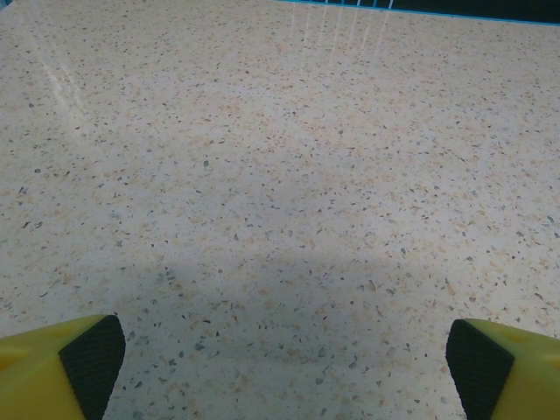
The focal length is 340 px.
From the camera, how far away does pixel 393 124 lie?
24.8cm

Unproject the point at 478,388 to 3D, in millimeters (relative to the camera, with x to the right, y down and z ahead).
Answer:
(47, 42, 79)

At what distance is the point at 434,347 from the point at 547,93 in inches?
10.29

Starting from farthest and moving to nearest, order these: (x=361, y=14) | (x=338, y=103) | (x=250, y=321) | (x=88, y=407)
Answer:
(x=361, y=14) > (x=338, y=103) > (x=250, y=321) > (x=88, y=407)

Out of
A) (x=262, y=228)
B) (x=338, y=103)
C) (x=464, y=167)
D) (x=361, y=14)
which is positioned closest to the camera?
(x=262, y=228)

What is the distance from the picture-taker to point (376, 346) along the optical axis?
15.3 centimetres

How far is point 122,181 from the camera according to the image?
0.662ft

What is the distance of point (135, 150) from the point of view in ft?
0.716

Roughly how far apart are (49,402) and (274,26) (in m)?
0.343

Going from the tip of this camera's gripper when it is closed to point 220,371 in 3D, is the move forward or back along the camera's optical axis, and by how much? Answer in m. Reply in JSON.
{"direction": "forward", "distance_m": 0.050}

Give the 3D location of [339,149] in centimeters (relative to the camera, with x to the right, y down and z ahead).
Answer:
(4.0, -4.1, 22.9)

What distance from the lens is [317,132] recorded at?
238mm

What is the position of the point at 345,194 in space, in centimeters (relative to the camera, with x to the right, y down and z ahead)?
(3.9, -0.9, 20.5)

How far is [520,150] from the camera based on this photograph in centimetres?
24.0

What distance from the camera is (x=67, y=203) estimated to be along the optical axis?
0.190 m

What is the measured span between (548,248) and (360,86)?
6.76 inches

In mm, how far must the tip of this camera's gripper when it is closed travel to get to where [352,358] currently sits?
71

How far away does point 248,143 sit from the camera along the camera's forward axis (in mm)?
227

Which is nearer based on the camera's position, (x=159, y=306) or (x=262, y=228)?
(x=159, y=306)

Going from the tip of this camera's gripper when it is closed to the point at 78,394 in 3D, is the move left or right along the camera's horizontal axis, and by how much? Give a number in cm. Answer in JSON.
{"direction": "left", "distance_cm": 4.6}

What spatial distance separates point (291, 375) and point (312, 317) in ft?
0.090

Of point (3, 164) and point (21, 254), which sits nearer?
point (21, 254)

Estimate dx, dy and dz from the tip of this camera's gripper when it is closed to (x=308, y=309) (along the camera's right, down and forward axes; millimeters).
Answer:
(12, 13, 69)

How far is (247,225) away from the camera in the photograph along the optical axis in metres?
0.188

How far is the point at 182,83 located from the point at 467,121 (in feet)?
0.725

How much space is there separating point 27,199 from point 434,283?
0.226m

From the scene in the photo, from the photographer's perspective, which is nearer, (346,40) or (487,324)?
(487,324)
